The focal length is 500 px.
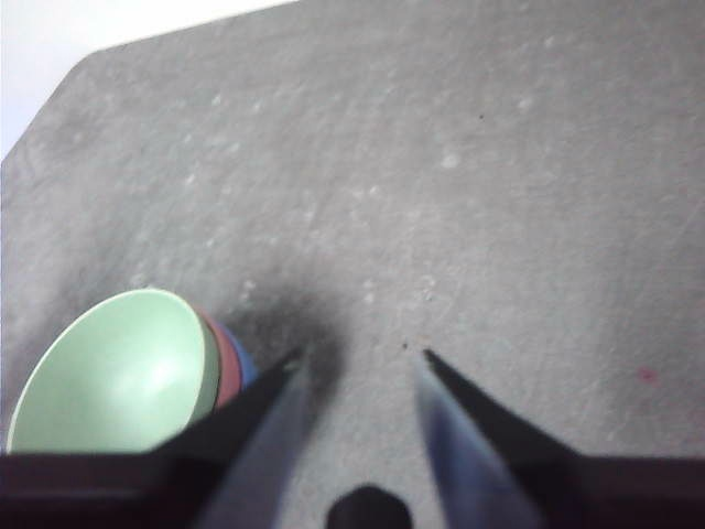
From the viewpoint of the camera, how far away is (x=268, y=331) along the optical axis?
1.414 ft

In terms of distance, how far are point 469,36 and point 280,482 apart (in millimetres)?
541

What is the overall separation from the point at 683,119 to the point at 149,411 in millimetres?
465

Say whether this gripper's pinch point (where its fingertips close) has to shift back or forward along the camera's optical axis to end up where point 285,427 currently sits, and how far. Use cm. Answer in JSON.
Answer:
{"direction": "back", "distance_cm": 2.7}

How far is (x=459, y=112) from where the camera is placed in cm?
48.5

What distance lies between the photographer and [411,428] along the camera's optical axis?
1.124 feet

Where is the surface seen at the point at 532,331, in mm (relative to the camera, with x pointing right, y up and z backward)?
(119, -48, -347)

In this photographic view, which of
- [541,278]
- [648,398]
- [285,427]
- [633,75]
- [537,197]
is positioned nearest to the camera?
[285,427]

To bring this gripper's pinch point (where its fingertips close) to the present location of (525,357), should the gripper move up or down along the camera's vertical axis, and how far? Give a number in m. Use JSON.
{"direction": "down", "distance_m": 0.039}

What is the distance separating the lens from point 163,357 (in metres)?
0.366

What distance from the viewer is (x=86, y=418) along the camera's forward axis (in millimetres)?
346

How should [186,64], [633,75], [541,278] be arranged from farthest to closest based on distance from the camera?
[186,64], [633,75], [541,278]

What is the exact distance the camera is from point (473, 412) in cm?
9.4

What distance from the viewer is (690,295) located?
12.65 inches

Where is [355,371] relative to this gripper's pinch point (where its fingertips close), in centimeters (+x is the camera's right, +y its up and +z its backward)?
(-0.5, -5.8, -24.6)

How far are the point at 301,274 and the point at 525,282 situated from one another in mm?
195

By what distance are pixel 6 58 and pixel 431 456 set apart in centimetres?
102.8

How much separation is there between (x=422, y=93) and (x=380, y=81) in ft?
0.202

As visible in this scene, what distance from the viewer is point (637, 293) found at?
334 mm

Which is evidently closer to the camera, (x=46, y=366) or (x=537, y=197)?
(x=46, y=366)

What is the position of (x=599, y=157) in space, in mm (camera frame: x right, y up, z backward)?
(191, 85, -401)

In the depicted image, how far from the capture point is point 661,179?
1.215ft

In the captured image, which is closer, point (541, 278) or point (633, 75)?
point (541, 278)

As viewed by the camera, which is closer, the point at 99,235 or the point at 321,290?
the point at 321,290

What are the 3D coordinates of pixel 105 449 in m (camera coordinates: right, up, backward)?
(-0.176, -0.128, -0.344)

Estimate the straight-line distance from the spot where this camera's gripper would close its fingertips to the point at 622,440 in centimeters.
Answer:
23.5
